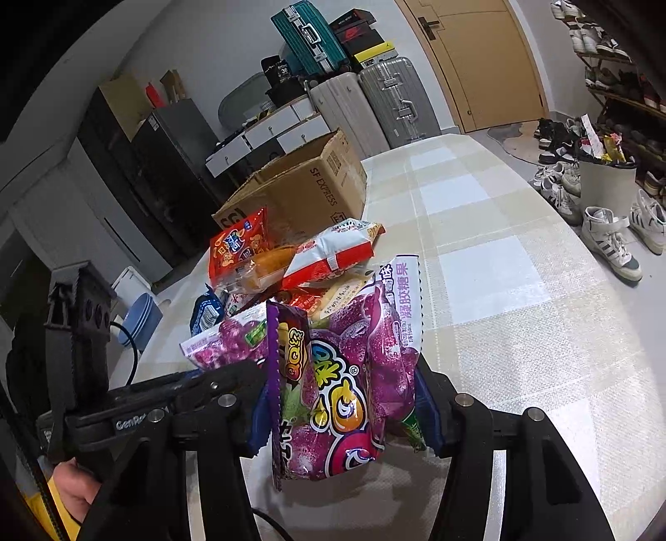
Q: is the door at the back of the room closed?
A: yes, it's closed
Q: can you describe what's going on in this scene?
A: a black gripper is holding a purple snack bag over a table with a pale checked cloth, with more colourful packets and a cardboard box behind it. further back there's luggage by the wall, a wooden door, and lots of shoes on a rack and the floor to the right. part of a hand and a yellow sleeve shows at the lower left.
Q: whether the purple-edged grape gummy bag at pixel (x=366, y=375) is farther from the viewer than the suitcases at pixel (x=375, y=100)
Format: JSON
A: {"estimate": false}
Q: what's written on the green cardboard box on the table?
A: the cardboard box is actually brown, and it has sf printed on it.
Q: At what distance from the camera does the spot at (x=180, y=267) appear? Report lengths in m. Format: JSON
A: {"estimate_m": 2.81}
